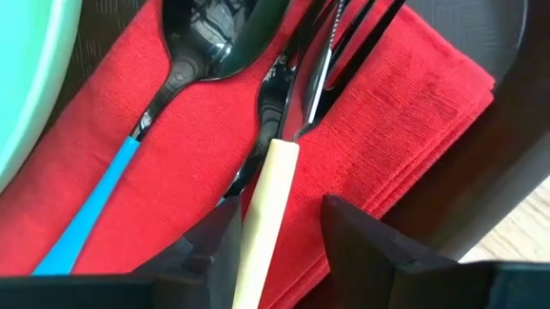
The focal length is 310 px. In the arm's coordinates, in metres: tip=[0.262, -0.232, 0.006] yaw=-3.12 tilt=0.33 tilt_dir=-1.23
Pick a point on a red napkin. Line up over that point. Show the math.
Red napkin: at (179, 145)
Where the gripper would land: (280, 208)
Offset right in the picture ≈ -0.038 m
Offset up in the picture ≈ 0.022 m
Picture right, in the arm's axes = (cos(yaw), sin(yaw)) = (cos(-3.12), sin(-3.12)) = (-1.000, -0.022)
Picture up, in the arm's axes = (-sin(yaw), cos(yaw)) = (0.022, -1.000)
Move = offset right * picture right + offset up * picture up = -0.038 * (-1.000, -0.022) + 0.022 * (0.022, -1.000) = (0.038, -0.021) m
New position = tip + move = (0.262, -0.232) + (0.038, -0.021) = (0.300, -0.253) m
Distance to move = sqrt(0.038^2 + (-0.021)^2) = 0.043 m
Lined up before moving (within 0.02 m)? 0.043 >= 0.02, so no
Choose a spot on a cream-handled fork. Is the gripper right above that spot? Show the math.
Cream-handled fork: at (260, 211)
Where the gripper would land: (280, 208)
Offset right in the picture ≈ -0.007 m
Offset up in the picture ≈ 0.001 m
Picture right, in the arm's axes = (cos(yaw), sin(yaw)) = (cos(-3.12), sin(-3.12)) = (-1.000, -0.022)
Picture up, in the arm's axes = (-sin(yaw), cos(yaw)) = (0.022, -1.000)
Move = offset right * picture right + offset up * picture up = -0.007 * (-1.000, -0.022) + 0.001 * (0.022, -1.000) = (0.007, -0.001) m
New position = tip + move = (0.262, -0.232) + (0.007, -0.001) = (0.269, -0.233) m
Distance to move = sqrt(0.007^2 + (-0.001)^2) = 0.007 m
Lined up (within 0.02 m)? 0.007 < 0.02, so yes
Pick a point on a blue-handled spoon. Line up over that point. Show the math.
Blue-handled spoon: at (93, 211)
Where the gripper would land: (280, 208)
Offset right in the picture ≈ -0.071 m
Offset up in the picture ≈ -0.002 m
Picture right, in the arm's axes = (cos(yaw), sin(yaw)) = (cos(-3.12), sin(-3.12)) = (-1.000, -0.022)
Picture up, in the arm's axes = (-sin(yaw), cos(yaw)) = (0.022, -1.000)
Move = offset right * picture right + offset up * picture up = -0.071 * (-1.000, -0.022) + (-0.002) * (0.022, -1.000) = (0.071, 0.004) m
New position = tip + move = (0.262, -0.232) + (0.071, 0.004) = (0.333, -0.228) m
Distance to move = sqrt(0.071^2 + 0.004^2) = 0.071 m
Lined up before moving (within 0.02 m)? 0.071 >= 0.02, so no
